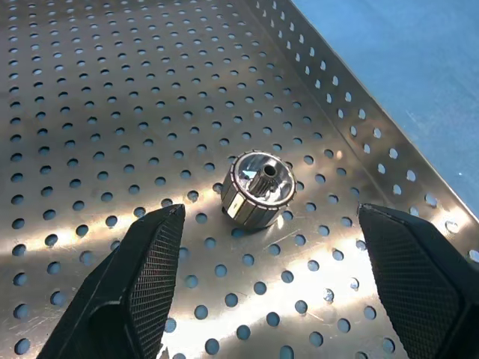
- From this photo, how wide is the small shiny ribbed metal roller at 258,190?
- About 3.6 centimeters
- Depth reading at the small shiny ribbed metal roller at 258,190?
- About 15.8 centimeters
